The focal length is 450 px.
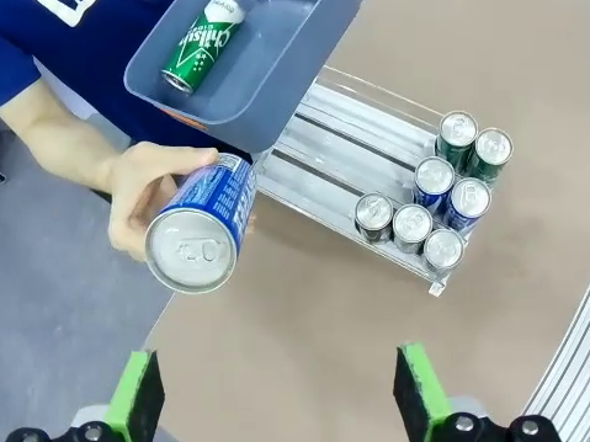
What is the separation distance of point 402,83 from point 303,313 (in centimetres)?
42.9

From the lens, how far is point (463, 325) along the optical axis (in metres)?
0.64

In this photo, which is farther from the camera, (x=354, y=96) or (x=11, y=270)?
(x=11, y=270)

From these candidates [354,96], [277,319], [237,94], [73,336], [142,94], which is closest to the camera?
[142,94]

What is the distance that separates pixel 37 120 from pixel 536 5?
2.917 ft

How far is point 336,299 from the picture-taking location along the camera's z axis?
0.69 m

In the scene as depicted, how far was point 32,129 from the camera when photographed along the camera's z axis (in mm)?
499

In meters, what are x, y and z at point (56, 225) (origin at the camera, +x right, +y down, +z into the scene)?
(-1.152, 0.026, 1.932)

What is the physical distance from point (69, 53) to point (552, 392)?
97.9cm

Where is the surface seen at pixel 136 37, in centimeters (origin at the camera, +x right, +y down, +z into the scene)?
(-23.3, -27.1, 58.9)

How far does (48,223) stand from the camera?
194.5cm

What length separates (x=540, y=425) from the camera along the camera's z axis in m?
0.10

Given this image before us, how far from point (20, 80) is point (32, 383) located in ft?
6.00

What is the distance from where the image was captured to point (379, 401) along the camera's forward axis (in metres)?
0.64

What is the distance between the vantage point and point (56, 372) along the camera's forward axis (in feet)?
5.73

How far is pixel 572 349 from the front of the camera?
2.272 ft

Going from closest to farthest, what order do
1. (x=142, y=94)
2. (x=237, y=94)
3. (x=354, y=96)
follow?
(x=142, y=94) < (x=237, y=94) < (x=354, y=96)

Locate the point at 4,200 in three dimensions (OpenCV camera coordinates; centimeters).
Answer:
(-158.4, -11.2, 206.2)

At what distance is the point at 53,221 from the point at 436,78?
1.89 meters

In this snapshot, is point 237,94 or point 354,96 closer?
point 237,94

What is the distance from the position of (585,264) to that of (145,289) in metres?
1.59

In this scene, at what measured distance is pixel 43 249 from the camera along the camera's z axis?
1918 millimetres

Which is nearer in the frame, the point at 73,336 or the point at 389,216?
the point at 389,216
